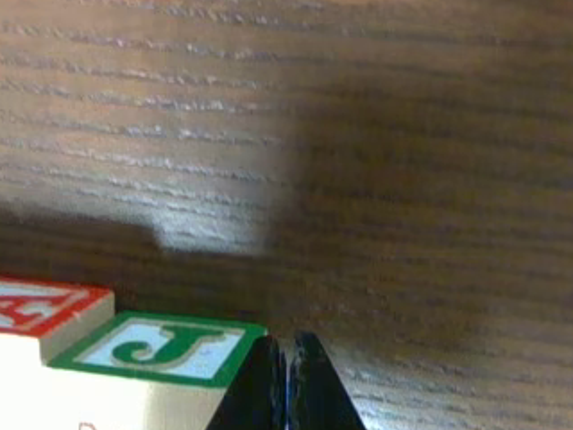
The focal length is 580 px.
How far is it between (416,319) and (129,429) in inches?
2.11

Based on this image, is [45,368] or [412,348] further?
[412,348]

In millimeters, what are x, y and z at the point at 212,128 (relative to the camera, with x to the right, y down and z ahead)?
(-14, -17, 110)

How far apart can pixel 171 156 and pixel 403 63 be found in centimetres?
4.7

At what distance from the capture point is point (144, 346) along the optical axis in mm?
98

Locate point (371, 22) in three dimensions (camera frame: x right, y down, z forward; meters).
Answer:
(0.016, -0.035, 0.104)

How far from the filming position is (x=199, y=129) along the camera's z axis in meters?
0.110

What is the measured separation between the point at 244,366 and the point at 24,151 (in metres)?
0.066

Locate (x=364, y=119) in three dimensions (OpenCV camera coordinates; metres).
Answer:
(0.014, -0.018, 0.106)

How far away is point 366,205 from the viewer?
0.108 metres

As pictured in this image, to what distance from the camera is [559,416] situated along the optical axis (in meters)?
0.109

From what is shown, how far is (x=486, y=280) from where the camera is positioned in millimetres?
107

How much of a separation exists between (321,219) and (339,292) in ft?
0.047

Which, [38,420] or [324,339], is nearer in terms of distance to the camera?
[38,420]

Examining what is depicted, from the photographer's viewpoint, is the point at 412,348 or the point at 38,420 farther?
the point at 412,348

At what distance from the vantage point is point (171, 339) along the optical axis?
0.102 meters

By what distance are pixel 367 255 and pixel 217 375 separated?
0.037 m

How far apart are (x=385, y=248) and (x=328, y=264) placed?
11mm

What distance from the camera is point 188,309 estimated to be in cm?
11.4

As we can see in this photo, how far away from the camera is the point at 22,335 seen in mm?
88

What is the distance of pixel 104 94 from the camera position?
111mm
